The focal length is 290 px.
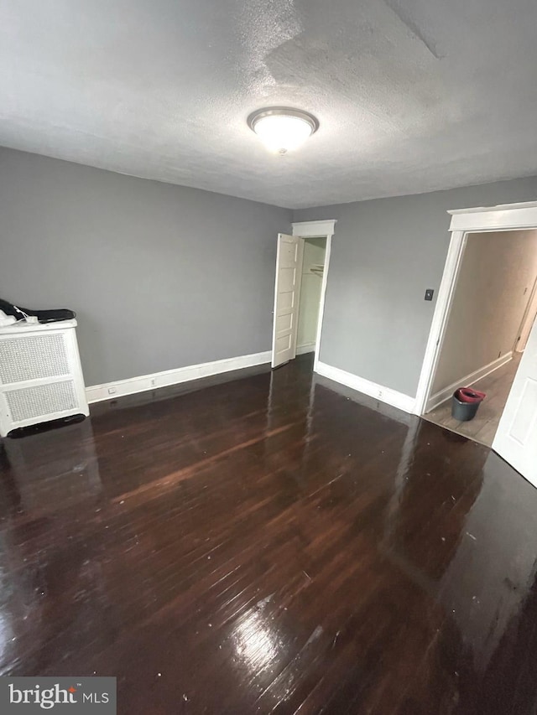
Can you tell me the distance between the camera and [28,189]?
250 centimetres

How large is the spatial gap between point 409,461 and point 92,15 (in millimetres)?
3231

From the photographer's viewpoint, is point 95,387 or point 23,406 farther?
point 95,387

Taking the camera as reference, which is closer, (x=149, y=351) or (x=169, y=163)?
(x=169, y=163)

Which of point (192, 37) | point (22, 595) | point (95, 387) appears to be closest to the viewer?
point (192, 37)

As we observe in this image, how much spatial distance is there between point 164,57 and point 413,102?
1.14m

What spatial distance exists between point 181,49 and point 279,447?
2615 millimetres

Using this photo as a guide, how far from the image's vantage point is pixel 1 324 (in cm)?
243

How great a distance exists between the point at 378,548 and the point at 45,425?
3.06 m

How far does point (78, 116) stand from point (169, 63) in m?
0.91

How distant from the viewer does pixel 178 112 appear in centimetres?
164

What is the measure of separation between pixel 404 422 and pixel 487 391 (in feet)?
5.82

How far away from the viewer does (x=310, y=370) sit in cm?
466

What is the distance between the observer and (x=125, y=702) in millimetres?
1116

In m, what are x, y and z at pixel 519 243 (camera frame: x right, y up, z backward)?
(3.35, 1.52, -3.88)

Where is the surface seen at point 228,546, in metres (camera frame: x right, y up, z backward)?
(-0.24, -1.14, -1.75)

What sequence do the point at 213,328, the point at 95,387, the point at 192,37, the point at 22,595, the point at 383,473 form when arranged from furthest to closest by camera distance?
the point at 213,328 → the point at 95,387 → the point at 383,473 → the point at 22,595 → the point at 192,37

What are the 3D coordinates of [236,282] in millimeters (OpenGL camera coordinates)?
(-459, 1061, -4129)

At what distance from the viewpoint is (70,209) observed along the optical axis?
2723mm

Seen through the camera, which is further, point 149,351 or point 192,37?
point 149,351

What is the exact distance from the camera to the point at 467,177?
2.44 meters

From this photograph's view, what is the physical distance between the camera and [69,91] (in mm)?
1473

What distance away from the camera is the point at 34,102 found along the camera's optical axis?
161 centimetres
